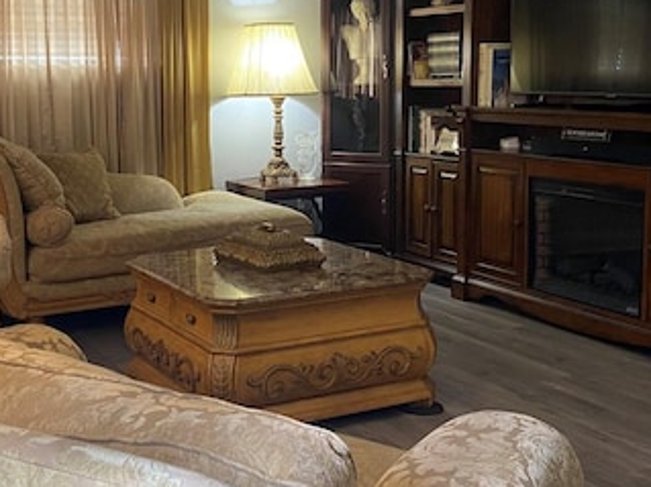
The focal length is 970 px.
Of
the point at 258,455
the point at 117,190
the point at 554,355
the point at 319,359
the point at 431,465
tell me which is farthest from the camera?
the point at 117,190

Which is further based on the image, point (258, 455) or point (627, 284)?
point (627, 284)

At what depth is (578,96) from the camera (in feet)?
15.0

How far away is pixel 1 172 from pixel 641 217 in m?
2.71

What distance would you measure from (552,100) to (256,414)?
396 centimetres

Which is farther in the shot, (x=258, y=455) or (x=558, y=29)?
(x=558, y=29)

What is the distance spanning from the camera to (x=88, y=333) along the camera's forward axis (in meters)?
4.42

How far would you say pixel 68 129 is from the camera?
524 cm

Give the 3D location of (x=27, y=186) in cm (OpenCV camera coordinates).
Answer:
(-131, -25, 415)

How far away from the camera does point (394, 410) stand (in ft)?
11.3

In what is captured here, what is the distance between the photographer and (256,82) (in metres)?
5.55

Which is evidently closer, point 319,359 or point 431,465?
point 431,465

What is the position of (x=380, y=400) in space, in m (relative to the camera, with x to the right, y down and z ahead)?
(0.18, 0.53, 3.34)

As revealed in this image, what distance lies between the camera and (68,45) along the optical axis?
17.0 ft

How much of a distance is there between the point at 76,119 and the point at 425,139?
6.48ft

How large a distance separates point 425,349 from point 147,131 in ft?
8.85

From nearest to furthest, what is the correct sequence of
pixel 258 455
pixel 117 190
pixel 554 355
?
1. pixel 258 455
2. pixel 554 355
3. pixel 117 190

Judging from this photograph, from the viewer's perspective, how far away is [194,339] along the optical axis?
3.15 m

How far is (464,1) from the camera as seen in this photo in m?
5.14

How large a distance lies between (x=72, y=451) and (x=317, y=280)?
2306mm

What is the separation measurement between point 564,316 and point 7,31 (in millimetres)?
3163

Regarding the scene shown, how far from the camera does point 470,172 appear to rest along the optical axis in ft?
16.3

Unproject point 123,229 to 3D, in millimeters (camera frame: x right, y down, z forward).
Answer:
(-940, -66, 4449)
